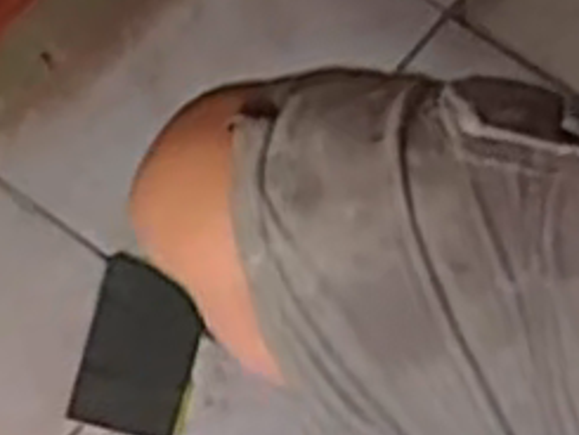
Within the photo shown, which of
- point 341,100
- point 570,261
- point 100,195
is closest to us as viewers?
point 570,261

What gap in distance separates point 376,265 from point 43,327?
0.371 meters

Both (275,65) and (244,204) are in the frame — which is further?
(275,65)

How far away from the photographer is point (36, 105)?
1.020 m

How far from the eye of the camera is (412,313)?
63.6 centimetres

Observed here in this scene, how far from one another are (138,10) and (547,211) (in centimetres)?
51.5

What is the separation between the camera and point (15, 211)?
38.75 inches

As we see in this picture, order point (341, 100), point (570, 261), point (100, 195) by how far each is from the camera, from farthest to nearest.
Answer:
point (100, 195), point (341, 100), point (570, 261)

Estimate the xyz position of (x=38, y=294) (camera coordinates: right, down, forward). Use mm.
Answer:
(-165, 50, 964)

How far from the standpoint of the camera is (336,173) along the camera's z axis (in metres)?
0.660

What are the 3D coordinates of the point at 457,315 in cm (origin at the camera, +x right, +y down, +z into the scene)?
(7.1, 4.2, 63.1)

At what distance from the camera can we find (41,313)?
3.136 ft

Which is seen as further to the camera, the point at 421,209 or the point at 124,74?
the point at 124,74

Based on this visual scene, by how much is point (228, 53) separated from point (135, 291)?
187mm

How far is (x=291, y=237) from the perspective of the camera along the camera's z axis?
66.0 cm

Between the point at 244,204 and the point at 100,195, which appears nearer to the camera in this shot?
the point at 244,204

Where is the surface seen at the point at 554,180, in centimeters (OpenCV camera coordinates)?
(11.2, -1.5, 63.4)

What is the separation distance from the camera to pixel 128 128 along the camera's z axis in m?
1.000

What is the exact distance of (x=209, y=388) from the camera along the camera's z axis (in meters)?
0.924

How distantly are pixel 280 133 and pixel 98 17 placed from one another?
1.372 ft

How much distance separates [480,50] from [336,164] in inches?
16.72

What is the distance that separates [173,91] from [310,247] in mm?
383

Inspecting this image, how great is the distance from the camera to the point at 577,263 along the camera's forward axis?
0.619m
